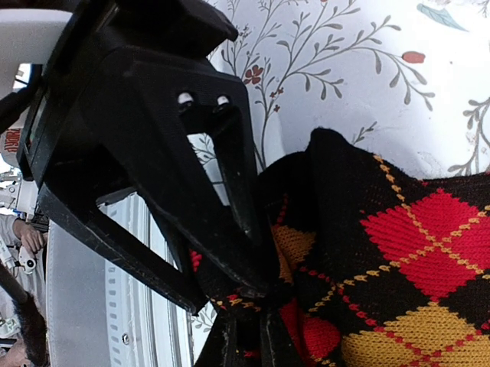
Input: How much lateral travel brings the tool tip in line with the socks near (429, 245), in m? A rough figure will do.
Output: 0.06 to the right
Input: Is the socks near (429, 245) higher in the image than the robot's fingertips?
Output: yes
